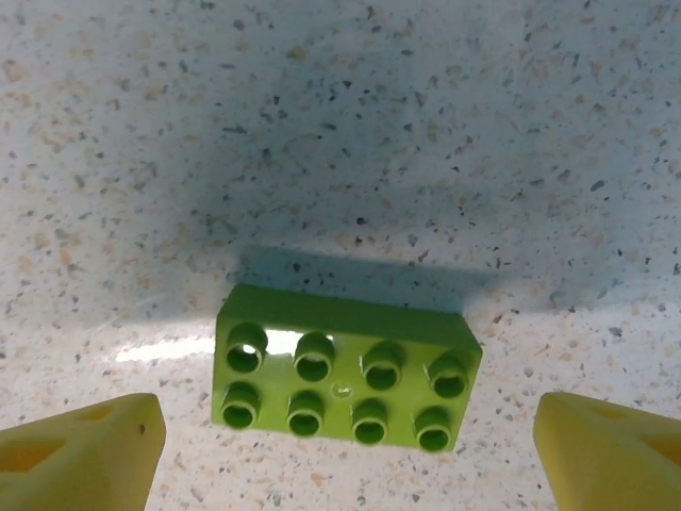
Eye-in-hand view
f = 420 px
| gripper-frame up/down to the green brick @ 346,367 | 0.5cm up. |
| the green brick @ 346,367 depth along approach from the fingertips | 1.0cm. |
